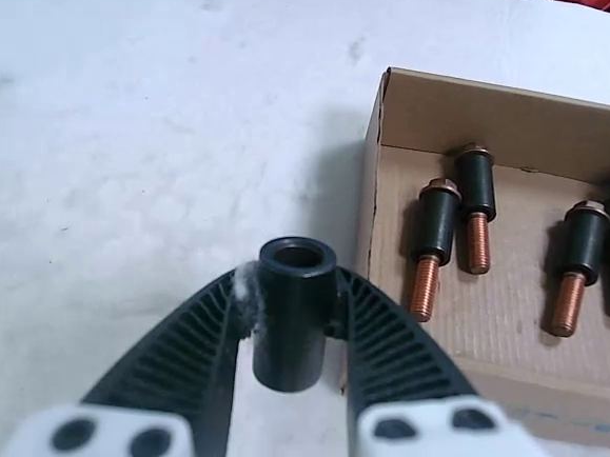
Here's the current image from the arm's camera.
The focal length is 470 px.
[INFO] grip width for the upright black cylindrical sleeve at (294, 324) (centimeters): 2.0
[INFO] the upright black cylindrical sleeve at (294, 324) estimated length (centimeters): 4.1
[INFO] measured depth of the brown cardboard box at (492, 110) (centimeters): 23.9
[INFO] the upright black cylindrical sleeve at (294, 324) range from camera (centimeters): 11.9
